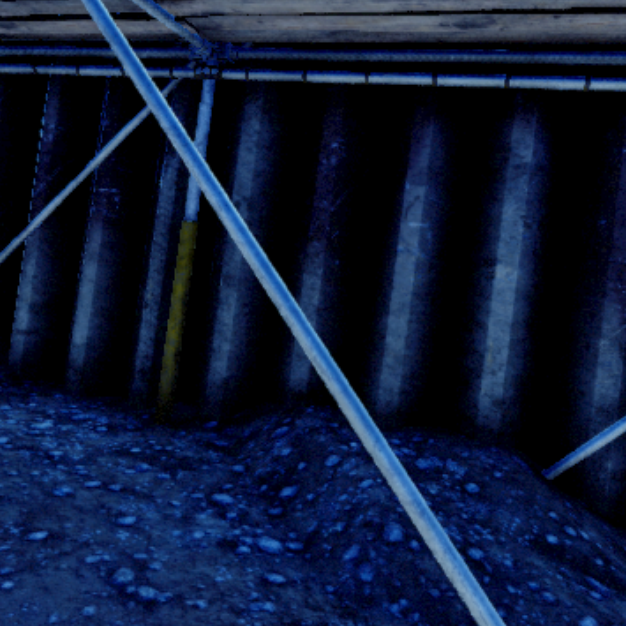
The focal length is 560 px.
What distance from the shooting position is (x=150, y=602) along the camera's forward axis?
188 centimetres

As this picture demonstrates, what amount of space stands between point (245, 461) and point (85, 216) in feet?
6.66

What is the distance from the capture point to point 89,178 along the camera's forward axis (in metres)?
3.74

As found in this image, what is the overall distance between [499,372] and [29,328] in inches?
117

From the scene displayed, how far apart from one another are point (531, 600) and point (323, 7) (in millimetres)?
2420

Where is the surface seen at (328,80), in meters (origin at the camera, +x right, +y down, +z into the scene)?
(0.08, -1.26, 2.89)

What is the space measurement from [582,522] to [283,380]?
1587 mm

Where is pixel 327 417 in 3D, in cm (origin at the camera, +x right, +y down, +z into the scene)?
(7, 52, 306)

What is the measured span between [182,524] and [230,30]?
91.6 inches

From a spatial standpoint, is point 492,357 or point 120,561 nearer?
point 120,561

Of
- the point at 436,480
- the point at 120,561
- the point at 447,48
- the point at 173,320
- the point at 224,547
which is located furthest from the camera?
the point at 173,320

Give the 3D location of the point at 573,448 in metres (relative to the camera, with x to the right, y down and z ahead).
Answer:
(1.24, 0.62, 2.82)

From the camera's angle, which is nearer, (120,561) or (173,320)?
(120,561)

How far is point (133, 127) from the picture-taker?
3.37m

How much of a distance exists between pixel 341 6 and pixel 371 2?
0.15 metres

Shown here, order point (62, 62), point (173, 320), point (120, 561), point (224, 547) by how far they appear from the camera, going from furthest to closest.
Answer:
point (62, 62), point (173, 320), point (224, 547), point (120, 561)

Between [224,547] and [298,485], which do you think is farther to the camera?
[298,485]

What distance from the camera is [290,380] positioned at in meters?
3.22

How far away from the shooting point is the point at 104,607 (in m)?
1.83

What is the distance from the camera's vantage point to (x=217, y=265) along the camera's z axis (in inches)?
134

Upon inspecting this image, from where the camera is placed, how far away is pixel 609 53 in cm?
245

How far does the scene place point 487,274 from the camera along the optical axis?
2865mm

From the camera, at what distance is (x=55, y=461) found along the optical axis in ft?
8.94
